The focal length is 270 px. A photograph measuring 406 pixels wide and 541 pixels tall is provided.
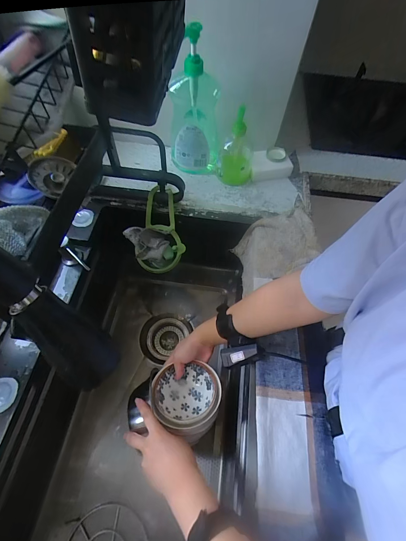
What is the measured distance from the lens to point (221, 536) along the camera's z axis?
0.275 m

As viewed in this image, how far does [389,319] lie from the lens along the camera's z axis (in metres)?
0.230

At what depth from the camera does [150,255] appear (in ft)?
1.967

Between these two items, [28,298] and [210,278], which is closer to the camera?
[28,298]

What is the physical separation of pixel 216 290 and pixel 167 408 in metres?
0.341

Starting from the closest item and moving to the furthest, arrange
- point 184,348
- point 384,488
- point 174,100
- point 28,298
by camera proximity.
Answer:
point 28,298 → point 384,488 → point 184,348 → point 174,100

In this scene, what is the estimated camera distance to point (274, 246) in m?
0.576

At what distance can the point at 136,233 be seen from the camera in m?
0.608

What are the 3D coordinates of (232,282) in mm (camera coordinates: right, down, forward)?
(84, 34, 750)

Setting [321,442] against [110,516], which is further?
[110,516]

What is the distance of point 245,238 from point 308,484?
18.04 inches

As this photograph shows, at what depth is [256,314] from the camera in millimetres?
409

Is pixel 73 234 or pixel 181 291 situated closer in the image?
pixel 73 234

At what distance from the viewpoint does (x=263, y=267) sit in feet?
1.782

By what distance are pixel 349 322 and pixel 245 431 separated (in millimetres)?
246

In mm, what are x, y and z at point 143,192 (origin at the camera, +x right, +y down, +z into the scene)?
(-140, -184, 624)

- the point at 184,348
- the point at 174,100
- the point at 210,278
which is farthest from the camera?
the point at 210,278

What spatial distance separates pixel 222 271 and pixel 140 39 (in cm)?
63.5

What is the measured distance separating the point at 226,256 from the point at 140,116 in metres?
0.563

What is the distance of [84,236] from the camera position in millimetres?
574

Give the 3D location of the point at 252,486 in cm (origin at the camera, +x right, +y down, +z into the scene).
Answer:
(6.8, 29.7, 36.6)

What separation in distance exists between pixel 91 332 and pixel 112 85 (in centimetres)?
17.4

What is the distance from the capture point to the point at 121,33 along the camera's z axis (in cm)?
14.7
